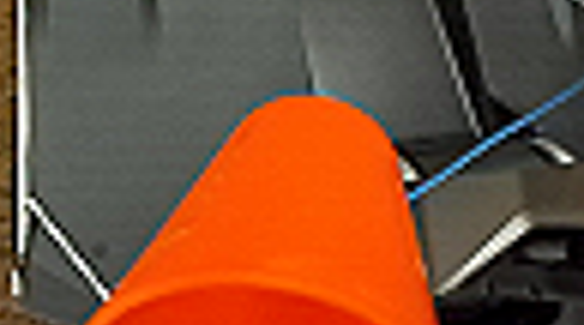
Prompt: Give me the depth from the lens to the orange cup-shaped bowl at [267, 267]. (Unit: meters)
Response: 0.095

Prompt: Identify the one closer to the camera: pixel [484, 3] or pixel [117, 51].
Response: pixel [117, 51]

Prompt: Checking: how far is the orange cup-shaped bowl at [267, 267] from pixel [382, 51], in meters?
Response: 0.499

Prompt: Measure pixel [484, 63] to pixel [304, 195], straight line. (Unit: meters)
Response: 0.488

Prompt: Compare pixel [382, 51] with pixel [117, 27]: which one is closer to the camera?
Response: pixel [117, 27]

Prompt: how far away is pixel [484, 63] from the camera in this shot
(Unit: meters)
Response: 0.557

